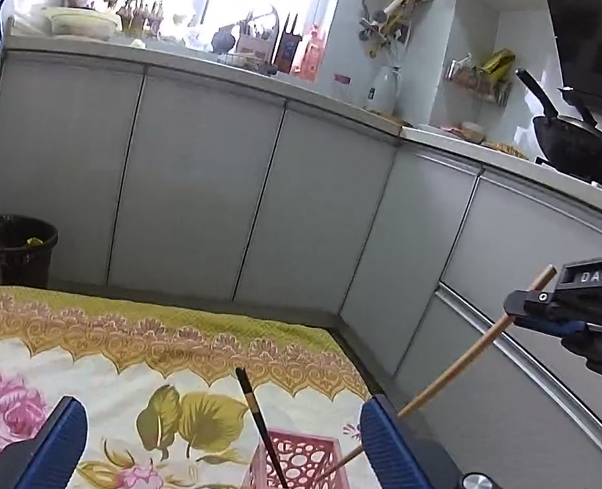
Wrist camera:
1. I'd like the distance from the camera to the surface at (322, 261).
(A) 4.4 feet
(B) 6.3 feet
A
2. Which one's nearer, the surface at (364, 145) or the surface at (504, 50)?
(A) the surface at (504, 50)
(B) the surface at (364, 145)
B
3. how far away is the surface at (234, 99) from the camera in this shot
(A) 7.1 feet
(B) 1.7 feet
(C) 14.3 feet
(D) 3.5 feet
D
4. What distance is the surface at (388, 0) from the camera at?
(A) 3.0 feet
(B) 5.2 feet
B
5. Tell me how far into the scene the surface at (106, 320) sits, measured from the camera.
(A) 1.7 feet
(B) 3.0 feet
A
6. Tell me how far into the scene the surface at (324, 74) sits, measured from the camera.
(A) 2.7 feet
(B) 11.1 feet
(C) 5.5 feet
C
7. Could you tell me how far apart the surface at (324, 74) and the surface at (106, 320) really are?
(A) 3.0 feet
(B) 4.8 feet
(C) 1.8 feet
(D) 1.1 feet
B
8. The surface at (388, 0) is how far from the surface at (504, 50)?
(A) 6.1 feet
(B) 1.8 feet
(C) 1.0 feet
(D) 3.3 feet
B
